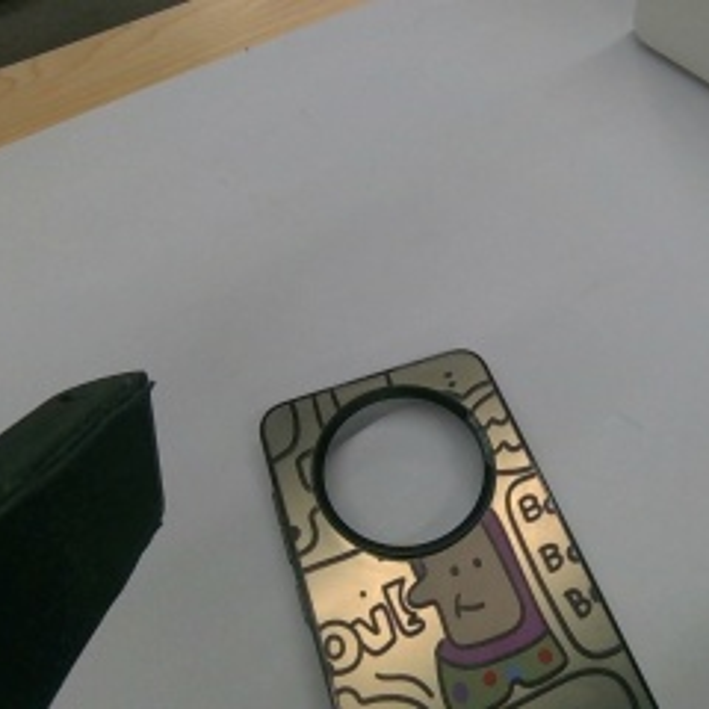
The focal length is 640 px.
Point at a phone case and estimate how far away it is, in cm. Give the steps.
Pixel: (441, 565)
Edges: (304, 602), (565, 525)
Span in the image = √((565 - 304)² + (602 - 525)²) = 272 px
Physical span ≈ 7.9 cm
Depth = focal length × physical span / span in the image = 640 × 7.9 / 272 = 18.6 cm
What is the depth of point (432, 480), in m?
0.208
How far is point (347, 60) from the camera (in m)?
0.327
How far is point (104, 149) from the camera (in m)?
0.293
